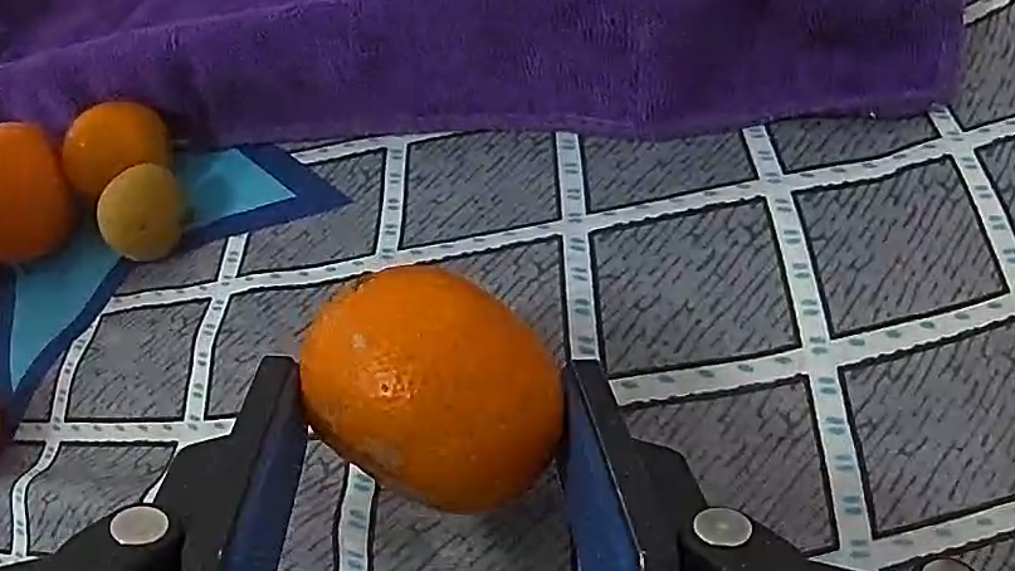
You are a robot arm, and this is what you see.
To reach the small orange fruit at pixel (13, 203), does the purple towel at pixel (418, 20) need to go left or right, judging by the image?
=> Left.
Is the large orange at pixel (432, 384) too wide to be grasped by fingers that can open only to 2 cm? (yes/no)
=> Yes.
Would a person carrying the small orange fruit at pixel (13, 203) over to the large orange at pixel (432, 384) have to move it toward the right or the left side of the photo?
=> Right.
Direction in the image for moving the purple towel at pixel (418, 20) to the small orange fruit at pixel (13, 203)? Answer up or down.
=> Down.
